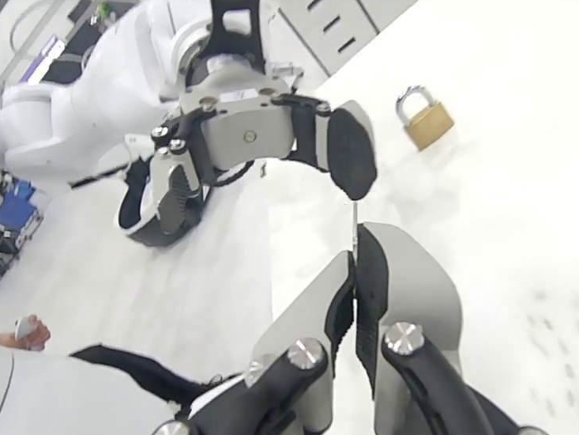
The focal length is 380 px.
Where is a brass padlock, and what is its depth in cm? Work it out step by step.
Position in the image: (430, 124)
Endpoints: (404, 126), (439, 102)
Size in pixels = √((439 - 404)² + (126 - 102)²) = 42 px
True size ≈ 3.9 cm
Depth = focal length × true size / size in pixels = 380 × 3.9 / 42 = 35.3 cm
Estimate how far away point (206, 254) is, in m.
2.066
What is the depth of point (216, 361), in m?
1.576
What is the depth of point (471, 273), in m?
0.284
